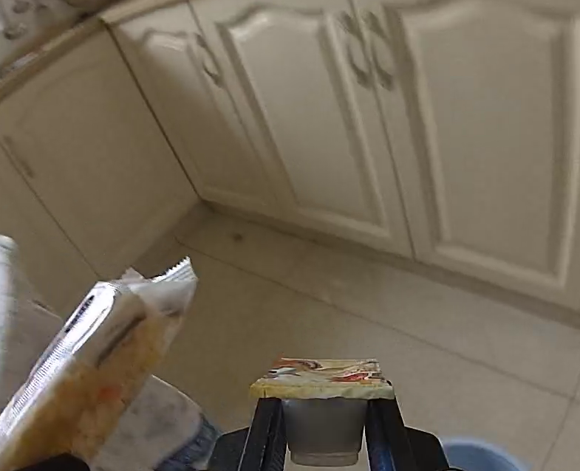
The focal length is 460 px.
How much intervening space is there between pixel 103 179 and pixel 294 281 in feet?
2.149

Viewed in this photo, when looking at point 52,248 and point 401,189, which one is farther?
point 52,248

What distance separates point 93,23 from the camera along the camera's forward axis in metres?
1.121

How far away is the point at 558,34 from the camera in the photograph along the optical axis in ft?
1.595

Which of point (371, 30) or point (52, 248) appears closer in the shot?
point (371, 30)

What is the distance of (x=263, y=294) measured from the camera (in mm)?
1243

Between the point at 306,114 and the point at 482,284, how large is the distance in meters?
0.551

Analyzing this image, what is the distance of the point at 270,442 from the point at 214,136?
119.7cm

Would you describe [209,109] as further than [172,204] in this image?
No

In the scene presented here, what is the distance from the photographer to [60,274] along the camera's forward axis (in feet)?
4.132

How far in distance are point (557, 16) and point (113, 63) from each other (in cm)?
115.8

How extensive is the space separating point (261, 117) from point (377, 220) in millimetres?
366

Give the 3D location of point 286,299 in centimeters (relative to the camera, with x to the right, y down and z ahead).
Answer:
(-1.0, 16.9, 120.4)

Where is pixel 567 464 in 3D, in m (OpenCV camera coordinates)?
(0.522, 0.425, 0.660)

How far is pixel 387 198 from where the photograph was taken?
97.3cm

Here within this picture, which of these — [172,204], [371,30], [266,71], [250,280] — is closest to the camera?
[371,30]

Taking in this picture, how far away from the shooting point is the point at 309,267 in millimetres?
1255

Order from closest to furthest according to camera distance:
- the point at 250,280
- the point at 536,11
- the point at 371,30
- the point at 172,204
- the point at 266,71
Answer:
the point at 536,11
the point at 371,30
the point at 266,71
the point at 250,280
the point at 172,204

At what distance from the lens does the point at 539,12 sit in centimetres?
48.4

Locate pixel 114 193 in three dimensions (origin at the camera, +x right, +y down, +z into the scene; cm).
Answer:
(-54.2, -13.6, 133.6)

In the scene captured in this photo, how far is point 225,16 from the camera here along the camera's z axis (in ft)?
2.841

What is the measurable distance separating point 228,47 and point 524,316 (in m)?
0.886

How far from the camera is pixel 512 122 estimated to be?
63.9 centimetres
